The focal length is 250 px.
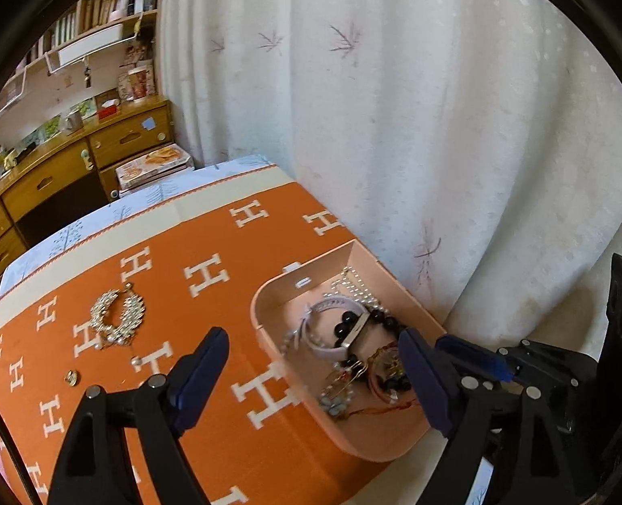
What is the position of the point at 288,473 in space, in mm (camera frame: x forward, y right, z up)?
(138, -18, -174)

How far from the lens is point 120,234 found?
0.970 feet

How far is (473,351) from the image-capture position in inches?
4.83

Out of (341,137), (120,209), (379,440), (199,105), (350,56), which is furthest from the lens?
(199,105)

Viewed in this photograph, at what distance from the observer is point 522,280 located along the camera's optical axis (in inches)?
6.04

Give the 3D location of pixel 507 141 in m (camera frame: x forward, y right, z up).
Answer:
(0.120, 0.137, 0.080)

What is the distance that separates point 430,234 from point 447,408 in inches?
8.49

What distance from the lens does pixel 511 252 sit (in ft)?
0.535

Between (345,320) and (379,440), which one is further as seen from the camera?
(345,320)

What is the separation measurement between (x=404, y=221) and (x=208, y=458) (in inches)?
13.27

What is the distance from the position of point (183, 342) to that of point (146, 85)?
114.6 centimetres

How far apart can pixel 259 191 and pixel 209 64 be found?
1.437 feet

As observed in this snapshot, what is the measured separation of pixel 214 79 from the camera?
0.497m

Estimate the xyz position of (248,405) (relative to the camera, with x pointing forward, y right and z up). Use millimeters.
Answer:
(176, -53, -128)

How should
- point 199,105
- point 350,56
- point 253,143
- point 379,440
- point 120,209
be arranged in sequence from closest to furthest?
1. point 379,440
2. point 350,56
3. point 120,209
4. point 253,143
5. point 199,105

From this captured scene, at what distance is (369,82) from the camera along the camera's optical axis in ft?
0.695

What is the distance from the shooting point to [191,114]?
659 millimetres

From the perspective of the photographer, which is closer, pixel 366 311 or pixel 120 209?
pixel 366 311

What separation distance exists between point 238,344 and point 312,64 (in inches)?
13.17

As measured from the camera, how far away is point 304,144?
13.64 inches

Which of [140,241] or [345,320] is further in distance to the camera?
[140,241]

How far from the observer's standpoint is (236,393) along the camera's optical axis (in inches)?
7.15

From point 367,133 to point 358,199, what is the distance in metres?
0.090
